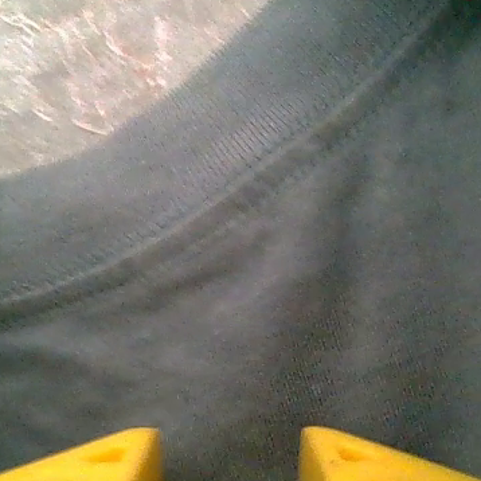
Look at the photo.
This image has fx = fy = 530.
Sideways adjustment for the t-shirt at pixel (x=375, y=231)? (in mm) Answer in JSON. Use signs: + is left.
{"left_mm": -27}
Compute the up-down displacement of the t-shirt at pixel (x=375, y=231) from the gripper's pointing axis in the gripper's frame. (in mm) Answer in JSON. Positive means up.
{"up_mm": 33}
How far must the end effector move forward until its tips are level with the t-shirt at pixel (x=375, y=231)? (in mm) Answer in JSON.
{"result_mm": 23}
